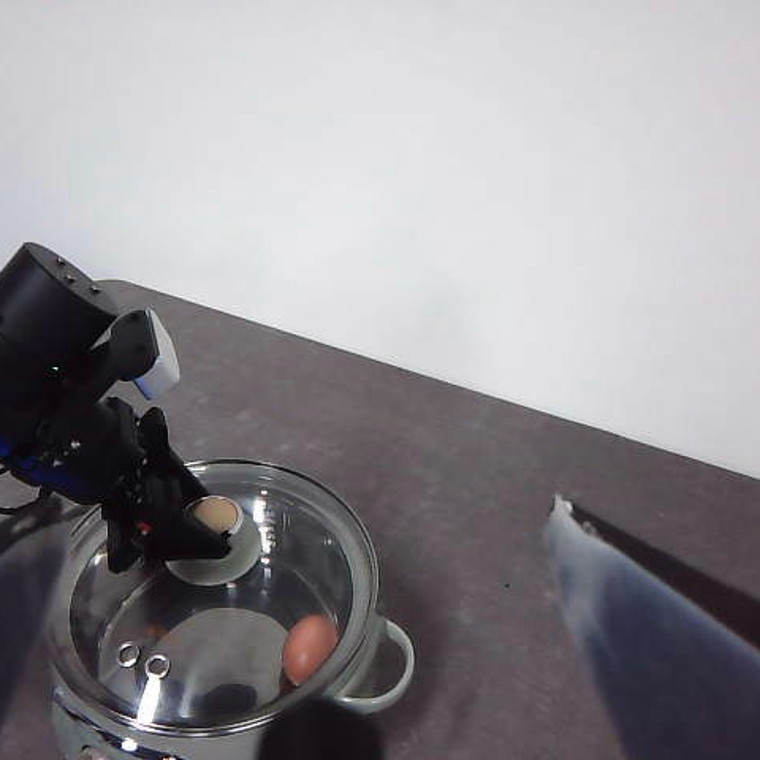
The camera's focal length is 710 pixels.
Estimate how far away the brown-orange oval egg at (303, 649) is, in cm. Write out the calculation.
Physical size ≈ 5.0 cm
Opposite edges: (283, 670), (331, 622)
Size in the image = √((331 − 283)² + (670 − 622)²) = 68 px
Distance from the camera = focal length × physical size / size in the image = 710 × 5.0 / 68 = 52.2 cm
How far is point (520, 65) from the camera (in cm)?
70.6
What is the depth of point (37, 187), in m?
1.11
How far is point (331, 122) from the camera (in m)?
0.83
